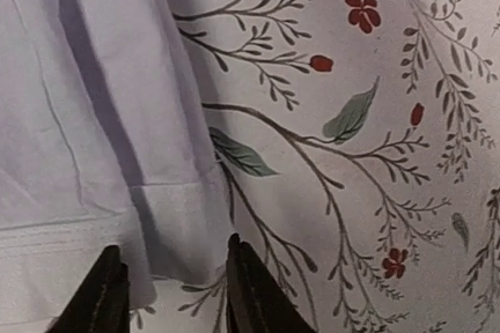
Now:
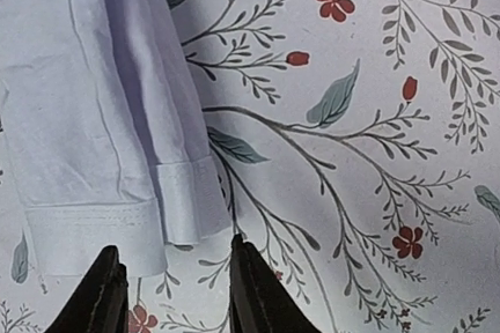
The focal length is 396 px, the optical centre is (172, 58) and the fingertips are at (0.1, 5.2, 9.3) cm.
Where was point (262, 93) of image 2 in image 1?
[279, 95]
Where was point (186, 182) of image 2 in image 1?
[199, 207]
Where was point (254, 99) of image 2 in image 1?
[270, 101]
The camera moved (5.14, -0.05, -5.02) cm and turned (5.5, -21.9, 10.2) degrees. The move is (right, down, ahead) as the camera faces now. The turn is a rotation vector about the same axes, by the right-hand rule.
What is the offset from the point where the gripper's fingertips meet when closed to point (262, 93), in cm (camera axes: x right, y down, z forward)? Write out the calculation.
Same point in image 1: (279, 95)
Lens distortion: small
Corrected for the turn = (279, 95) rotated by (-5.5, 21.9, -10.2) degrees = (483, 106)
Shift in x = 483 - 262 = 221 px
Pixels from centre = 483 - 172 = 311 px
Depth = (focal length * move right - pixels from centre * move ahead) / shift = (396 * 5.14 - 311 * (-5.02)) / 221 = (2035.44 - (-1561.22)) / 221 = 3596.66 / 221 = 16.3 cm
Right of the camera = (x - centre x) * depth / focal length = (262 - 172) * 16.3 / 396 = 3.7 cm
Down from the camera = (y - centre y) * depth / focal length = (93 - 58) * 16.3 / 396 = 1.4 cm
Offset = (right, down, depth) - fingertips = (3.7, 1.4, 16.3) - (0.1, 5.2, 9.3) = (3.6, -3.8, 7.0) cm
Between the fingers? no
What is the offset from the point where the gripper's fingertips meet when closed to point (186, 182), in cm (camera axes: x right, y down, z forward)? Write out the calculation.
Same point in image 1: (199, 207)
Lens distortion: small
Corrected for the turn = (199, 207) rotated by (-5.5, 21.9, -10.2) degrees = (404, 251)
Shift in x = 404 - 186 = 218 px
Pixels from centre = 404 - 172 = 232 px
Depth = (focal length * move right - pixels from centre * move ahead) / shift = (396 * 5.14 - 232 * (-5.02)) / 218 = (2035.44 - (-1164.64)) / 218 = 3200.08 / 218 = 14.7 cm
Right of the camera = (x - centre x) * depth / focal length = (186 - 172) * 14.7 / 396 = 0.5 cm
Down from the camera = (y - centre y) * depth / focal length = (182 - 58) * 14.7 / 396 = 4.6 cm
Offset = (right, down, depth) - fingertips = (0.5, 4.6, 14.7) - (0.1, 5.2, 9.3) = (0.4, -0.6, 5.4) cm
Between the fingers? no
